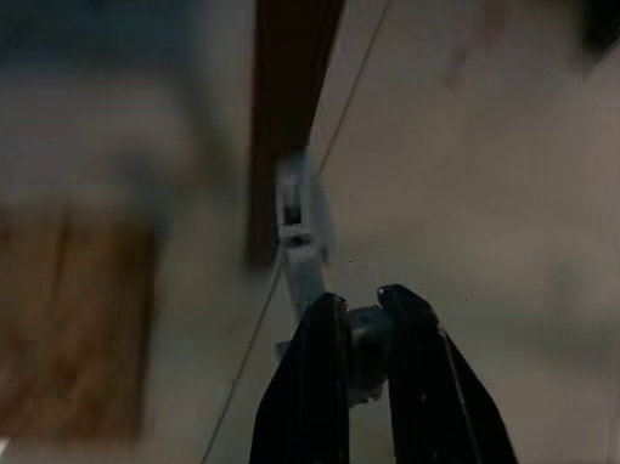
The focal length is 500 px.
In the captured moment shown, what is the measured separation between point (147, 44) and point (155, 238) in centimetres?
39.6

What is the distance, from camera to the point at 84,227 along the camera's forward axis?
0.841 m

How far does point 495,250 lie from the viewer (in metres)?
0.909

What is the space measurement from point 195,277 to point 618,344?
0.770 meters

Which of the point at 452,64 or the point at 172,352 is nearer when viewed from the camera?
the point at 172,352

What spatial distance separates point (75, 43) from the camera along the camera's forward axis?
3.098ft

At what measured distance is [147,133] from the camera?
903mm

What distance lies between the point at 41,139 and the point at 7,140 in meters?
0.057

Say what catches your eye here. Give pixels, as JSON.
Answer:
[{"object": "thin white plastic strip", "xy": [299, 213]}]

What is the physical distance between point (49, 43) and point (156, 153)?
1.012ft

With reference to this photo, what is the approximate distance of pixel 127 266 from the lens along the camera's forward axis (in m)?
0.830

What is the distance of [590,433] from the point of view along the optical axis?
2.708 feet

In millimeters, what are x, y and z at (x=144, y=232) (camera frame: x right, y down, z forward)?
(-282, 1, 848)

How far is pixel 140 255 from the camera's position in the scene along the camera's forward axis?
0.838 meters

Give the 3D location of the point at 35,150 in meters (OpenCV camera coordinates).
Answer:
(-0.479, -0.144, 0.872)

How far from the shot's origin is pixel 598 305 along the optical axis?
907 mm
